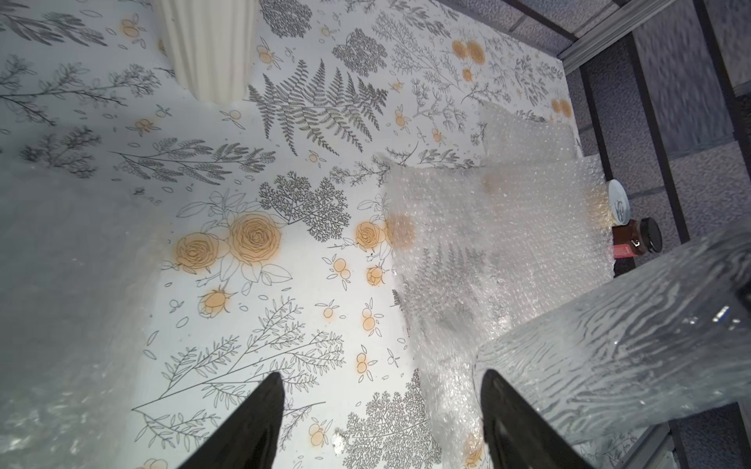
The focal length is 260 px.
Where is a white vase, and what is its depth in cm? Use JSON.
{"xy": [209, 28], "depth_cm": 15.6}
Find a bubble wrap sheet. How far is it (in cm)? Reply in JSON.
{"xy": [502, 235], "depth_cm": 36.7}
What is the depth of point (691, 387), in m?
0.13
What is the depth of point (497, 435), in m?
0.08
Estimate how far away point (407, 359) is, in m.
0.27
